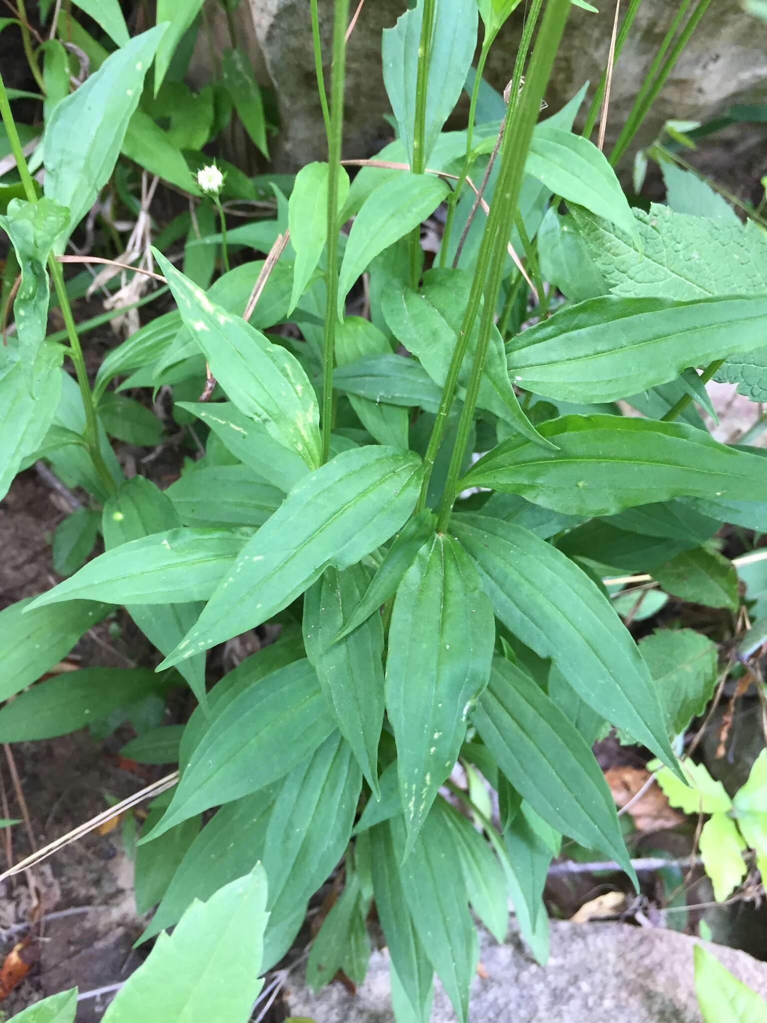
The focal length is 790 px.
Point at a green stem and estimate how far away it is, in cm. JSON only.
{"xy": [81, 375], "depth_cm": 34.4}
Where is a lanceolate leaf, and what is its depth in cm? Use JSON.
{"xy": [436, 669], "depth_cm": 27.1}
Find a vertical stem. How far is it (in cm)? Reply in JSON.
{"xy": [469, 153], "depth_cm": 31.5}
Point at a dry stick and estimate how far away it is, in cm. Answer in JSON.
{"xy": [452, 178], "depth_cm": 33.1}
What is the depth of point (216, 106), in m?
0.49
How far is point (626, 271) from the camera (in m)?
0.30
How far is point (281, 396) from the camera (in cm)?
28.7
